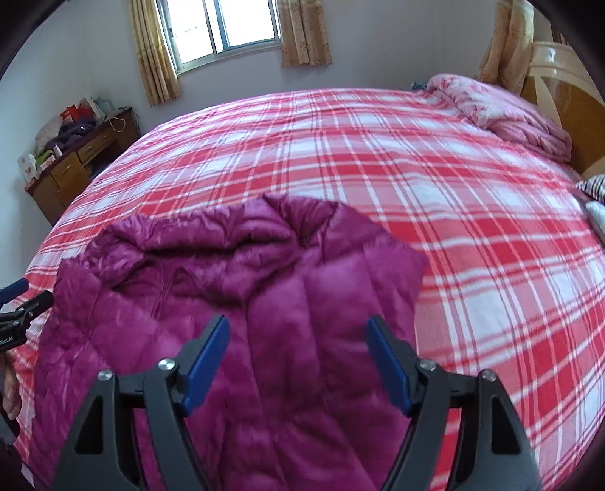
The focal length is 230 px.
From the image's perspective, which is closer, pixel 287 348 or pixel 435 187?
pixel 287 348

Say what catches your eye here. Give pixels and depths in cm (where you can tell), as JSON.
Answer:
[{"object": "pink floral quilt", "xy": [503, 110]}, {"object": "hood", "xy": [235, 230], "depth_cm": 19.2}, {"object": "jacket", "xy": [242, 302], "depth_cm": 15.7}]

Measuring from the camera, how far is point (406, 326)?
12.3cm

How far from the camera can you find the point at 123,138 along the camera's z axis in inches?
54.22

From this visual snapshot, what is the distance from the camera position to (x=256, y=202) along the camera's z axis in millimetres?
211

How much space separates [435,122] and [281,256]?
537 millimetres

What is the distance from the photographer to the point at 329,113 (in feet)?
1.595

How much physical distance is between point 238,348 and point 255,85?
6.051ft

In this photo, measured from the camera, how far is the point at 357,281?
0.468 ft

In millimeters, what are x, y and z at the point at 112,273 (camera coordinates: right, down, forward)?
(-184, 16, 179)

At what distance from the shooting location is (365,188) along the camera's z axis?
0.252 m

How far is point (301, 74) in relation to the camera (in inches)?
50.88

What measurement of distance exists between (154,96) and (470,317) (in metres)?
2.172

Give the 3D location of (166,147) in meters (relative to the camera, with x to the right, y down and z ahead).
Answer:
(-0.364, -0.311, 0.524)

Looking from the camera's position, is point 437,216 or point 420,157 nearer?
point 437,216

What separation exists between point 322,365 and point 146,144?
35.69 inches

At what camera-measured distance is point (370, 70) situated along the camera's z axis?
119.1 cm

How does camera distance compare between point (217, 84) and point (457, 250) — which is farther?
point (217, 84)
